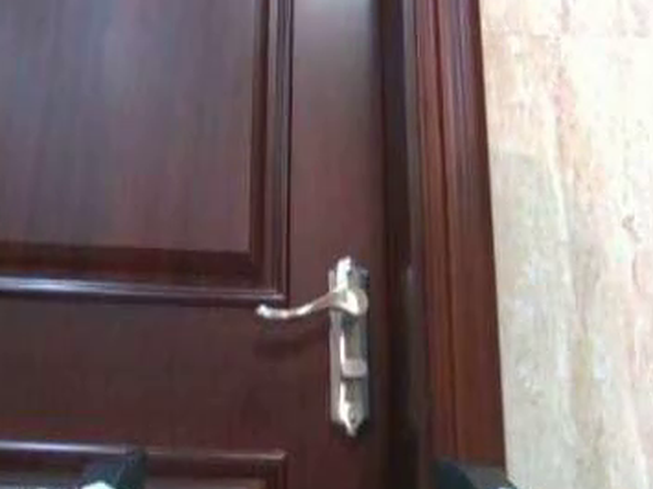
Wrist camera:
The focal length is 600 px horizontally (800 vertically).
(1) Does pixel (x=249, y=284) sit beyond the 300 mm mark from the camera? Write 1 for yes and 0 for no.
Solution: 1
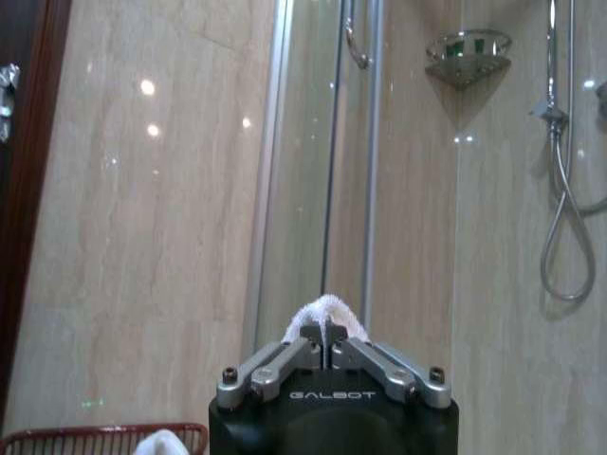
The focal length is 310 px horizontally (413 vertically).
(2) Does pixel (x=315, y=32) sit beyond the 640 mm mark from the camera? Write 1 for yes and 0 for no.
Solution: 1
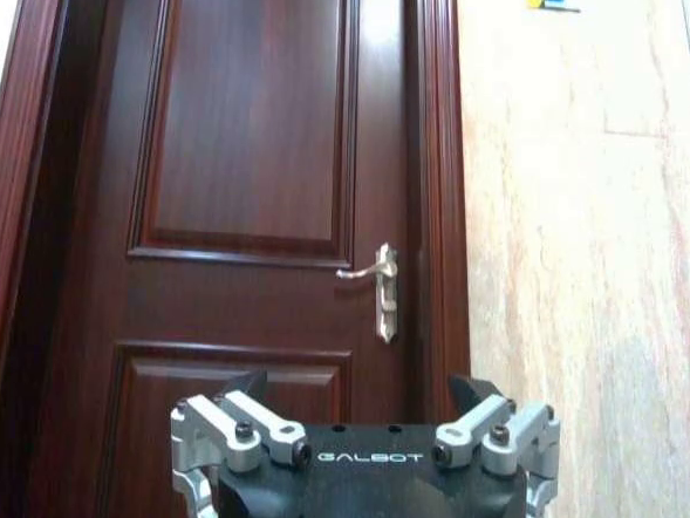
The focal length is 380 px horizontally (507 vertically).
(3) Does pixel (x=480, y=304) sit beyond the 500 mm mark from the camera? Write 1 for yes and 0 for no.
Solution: 1
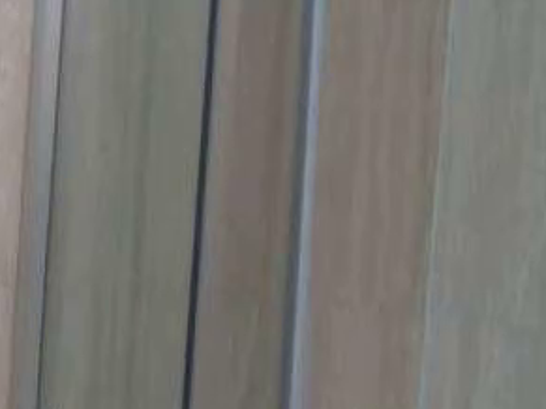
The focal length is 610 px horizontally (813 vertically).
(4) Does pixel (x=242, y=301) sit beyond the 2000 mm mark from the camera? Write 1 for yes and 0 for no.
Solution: 0
